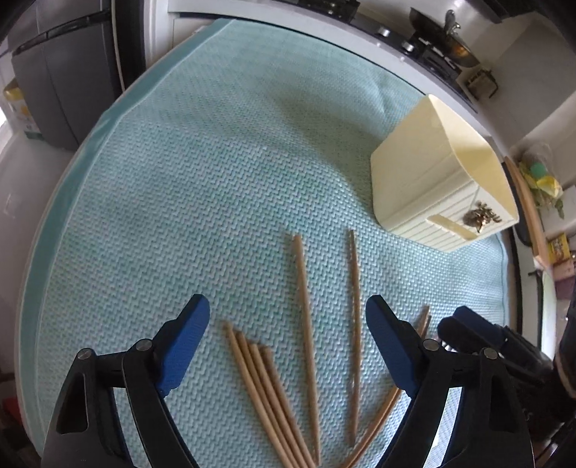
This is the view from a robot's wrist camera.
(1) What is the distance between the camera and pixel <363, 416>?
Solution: 6.7 in
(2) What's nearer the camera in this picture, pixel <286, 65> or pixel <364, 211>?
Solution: pixel <364, 211>
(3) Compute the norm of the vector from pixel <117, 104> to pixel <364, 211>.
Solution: 13.7 in
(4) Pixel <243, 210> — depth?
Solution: 8.3 in
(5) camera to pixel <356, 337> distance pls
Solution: 7.8 in
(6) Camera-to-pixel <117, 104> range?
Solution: 8.1 in
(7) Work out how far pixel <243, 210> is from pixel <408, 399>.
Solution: 10.9 in
